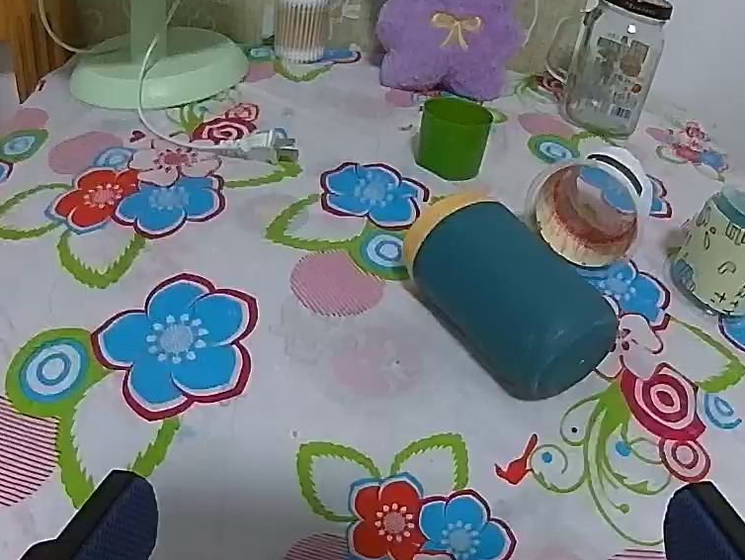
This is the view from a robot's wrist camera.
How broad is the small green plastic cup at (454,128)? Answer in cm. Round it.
5 centimeters or so.
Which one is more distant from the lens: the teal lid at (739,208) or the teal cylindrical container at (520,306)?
Farther: the teal lid
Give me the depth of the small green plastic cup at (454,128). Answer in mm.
418 millimeters.
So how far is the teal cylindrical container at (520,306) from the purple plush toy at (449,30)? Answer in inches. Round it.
It comes to 14 inches.
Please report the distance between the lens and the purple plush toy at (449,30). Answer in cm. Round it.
52 centimeters.
